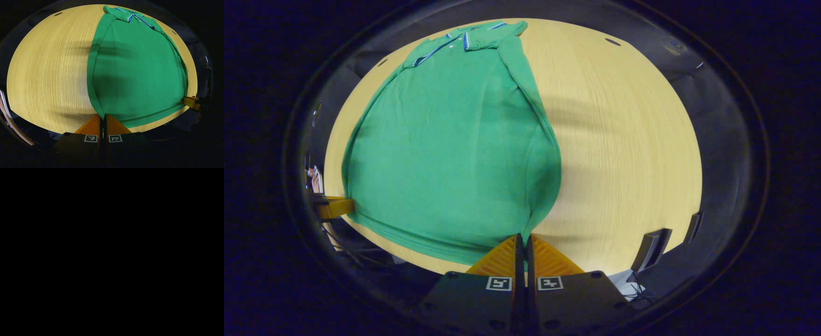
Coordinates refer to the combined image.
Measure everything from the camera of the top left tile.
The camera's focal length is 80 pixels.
Operator: How far off is the spot at pixel 49,100 from whoever took this picture?
A: 0.047m B: 0.113m C: 0.073m D: 0.175m
Robot: B
Operator: Distance of the table at pixel 48,69 from the lens?
A: 0.060m B: 0.112m
Robot: B
Operator: How far away does the spot at pixel 166,86 sit from the point where this was shot?
A: 0.167m B: 0.257m
Robot: A
Operator: Need depth of the green shirt at pixel 138,69 from the camera.
A: 0.070m B: 0.146m C: 0.305m
Robot: B
Operator: Of the two, the spot at pixel 149,65 and the spot at pixel 89,95, which one is farther back?
A: the spot at pixel 149,65 B: the spot at pixel 89,95
Robot: A
Operator: camera to the spot at pixel 114,39 distance pls
A: 0.021m B: 0.038m C: 0.072m D: 0.135m
Robot: D
Operator: How far back from the lens is the spot at pixel 72,48?
A: 0.121m B: 0.294m C: 0.460m D: 0.189m
Robot: A
Operator: Say whether the spot at pixel 55,109 is located less than 0.05m from the camera that shot this.
A: Yes B: No
Robot: B
